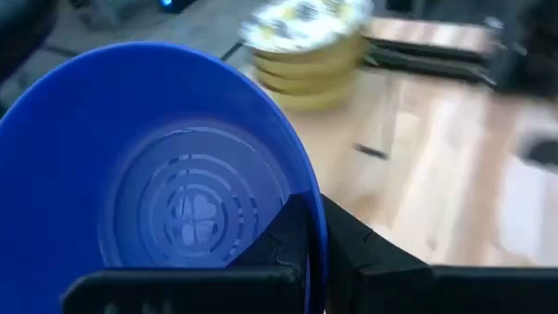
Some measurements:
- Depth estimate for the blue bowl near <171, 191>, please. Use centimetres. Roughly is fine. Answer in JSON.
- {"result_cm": 14}
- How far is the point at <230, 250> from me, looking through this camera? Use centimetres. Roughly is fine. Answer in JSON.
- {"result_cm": 14}
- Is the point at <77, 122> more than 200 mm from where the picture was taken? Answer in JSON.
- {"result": false}
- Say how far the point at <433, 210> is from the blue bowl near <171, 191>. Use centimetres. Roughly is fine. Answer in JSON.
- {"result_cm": 37}
